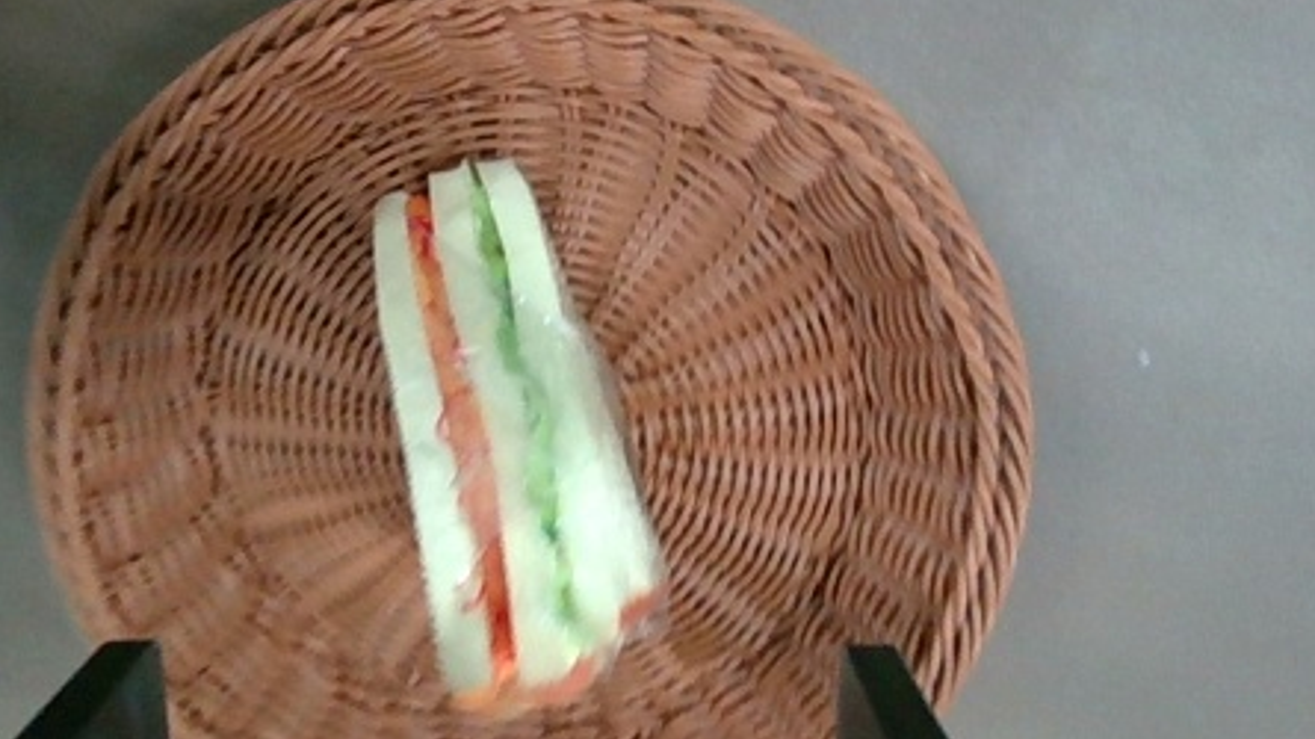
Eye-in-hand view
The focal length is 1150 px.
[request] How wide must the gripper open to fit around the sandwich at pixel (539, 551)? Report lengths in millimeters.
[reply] 57 mm.
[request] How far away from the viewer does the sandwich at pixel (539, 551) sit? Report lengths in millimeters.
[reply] 277 mm.
